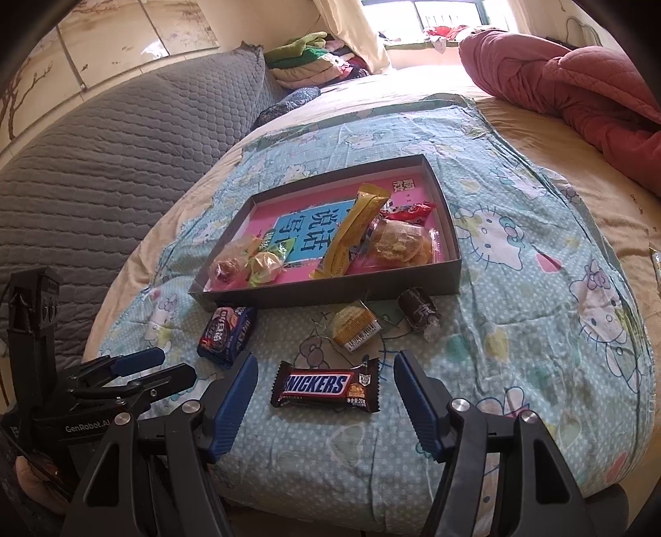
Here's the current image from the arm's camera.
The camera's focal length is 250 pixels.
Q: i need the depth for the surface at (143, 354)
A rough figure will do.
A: 19 centimeters.
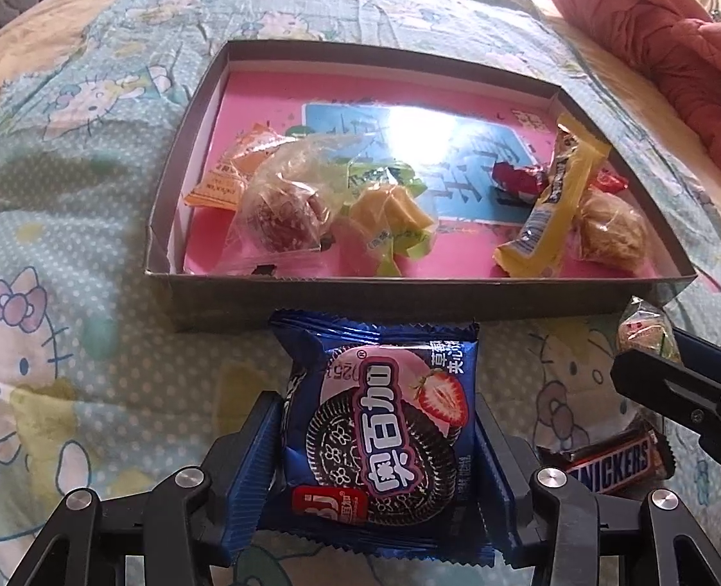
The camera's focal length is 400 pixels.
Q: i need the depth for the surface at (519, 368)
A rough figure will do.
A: 17 centimeters.
